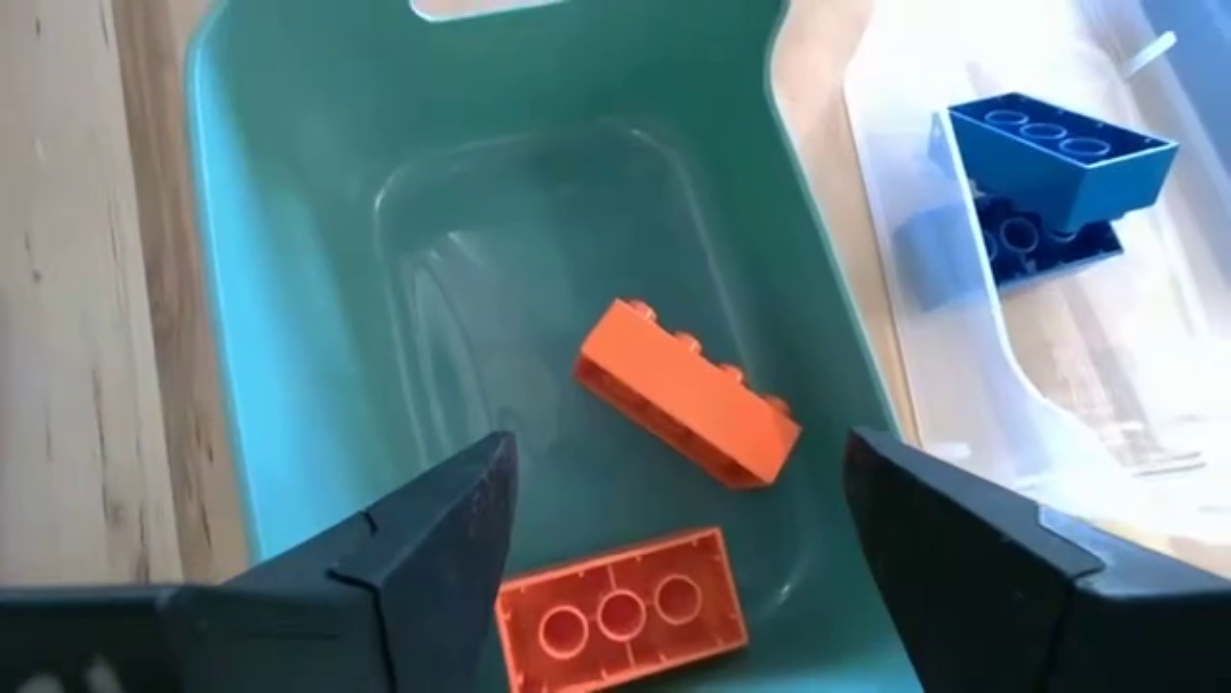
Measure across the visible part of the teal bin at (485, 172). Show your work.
True size ≈ 14.7 cm
Opposite edges: (226, 380), (853, 315)
Apparent size = √((853 − 226)² + (380 − 315)²) = 630 px
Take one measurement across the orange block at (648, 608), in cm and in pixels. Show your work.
True size ≈ 6.5 cm
Opposite edges: (503, 648), (734, 586)
Apparent size = √((734 − 503)² + (648 − 586)²) = 239 px
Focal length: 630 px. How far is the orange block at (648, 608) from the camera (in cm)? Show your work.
Distance = focal length × true size ÷ apparent size = 630 × 6.5 ÷ 239 = 17.1 cm
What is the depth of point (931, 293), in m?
0.229
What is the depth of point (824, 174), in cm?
23.7
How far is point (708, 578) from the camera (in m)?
0.175
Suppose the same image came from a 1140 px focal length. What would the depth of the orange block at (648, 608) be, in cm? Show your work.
Distance = focal length × true size ÷ apparent size = 1140 × 6.5 ÷ 239 = 31.0 cm
